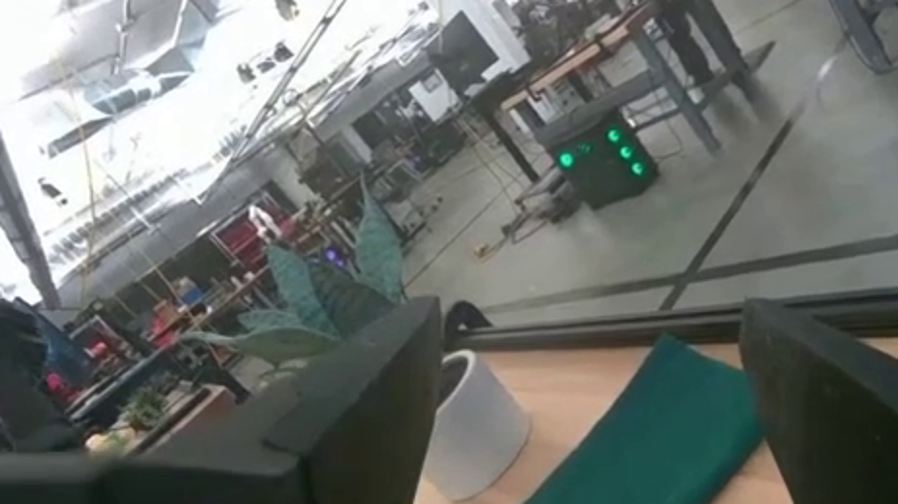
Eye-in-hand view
The lateral shift required before the jaws line up with the dark green folded cloth at (623,468) is 3.8 cm to the right.
Along where the gripper points, the separation between its tips and the dark green folded cloth at (623,468) is 20.3 cm.
For the arm to point straight at the dark green folded cloth at (623,468), its up/down shift in the gripper's own frame is 21.3 cm down.
